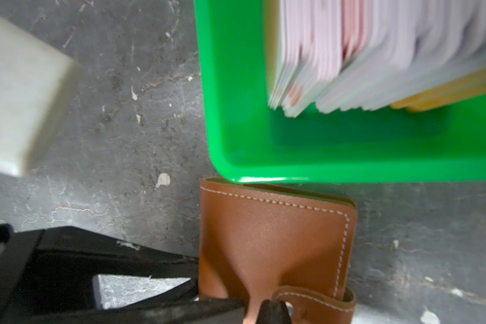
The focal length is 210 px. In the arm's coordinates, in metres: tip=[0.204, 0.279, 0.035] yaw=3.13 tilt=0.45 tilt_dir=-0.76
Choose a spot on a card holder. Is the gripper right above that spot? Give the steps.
Card holder: pixel (276, 236)
Where the gripper would land: (287, 277)
Error right in the image ≈ 0.000 m
Error up in the image ≈ 0.029 m
Image right, in the arm's axes = (cos(yaw), sin(yaw)) = (cos(3.13), sin(3.13)) = (-1.000, 0.012)
Image up, in the arm's axes = (-sin(yaw), cos(yaw)) = (-0.012, -1.000)
Move = error right × image right + error up × image up = 0.000 × (-1.000, 0.012) + 0.029 × (-0.012, -1.000) = (0.000, -0.029) m
Target = tip + move = (0.204, 0.279) + (0.000, -0.029) = (0.204, 0.250) m
Distance to move = √(0.000² + (-0.029)²) = 0.029 m
Lined up (within 0.02 m)? 0.029 ≥ 0.02, so no
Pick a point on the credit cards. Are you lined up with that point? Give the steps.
Credit cards: pixel (377, 55)
Where the gripper would land: (287, 277)
Error right in the image ≈ 0.034 m
Error up in the image ≈ 0.084 m
Image right, in the arm's axes = (cos(yaw), sin(yaw)) = (cos(3.13), sin(3.13)) = (-1.000, 0.012)
Image up, in the arm's axes = (-sin(yaw), cos(yaw)) = (-0.012, -1.000)
Move = error right × image right + error up × image up = 0.034 × (-1.000, 0.012) + 0.084 × (-0.012, -1.000) = (-0.035, -0.084) m
Target = tip + move = (0.204, 0.279) + (-0.035, -0.084) = (0.169, 0.195) m
Distance to move = √((-0.035)² + (-0.084)²) = 0.091 m
Lined up (within 0.02 m)? 0.091 ≥ 0.02, so no
